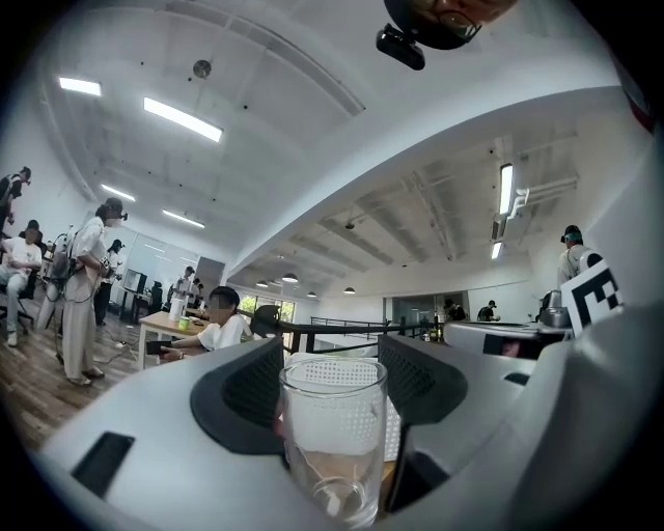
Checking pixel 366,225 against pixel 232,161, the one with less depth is pixel 232,161.
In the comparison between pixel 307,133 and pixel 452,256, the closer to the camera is pixel 307,133.
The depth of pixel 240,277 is 6.23m.
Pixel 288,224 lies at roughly 1.92m from the camera.
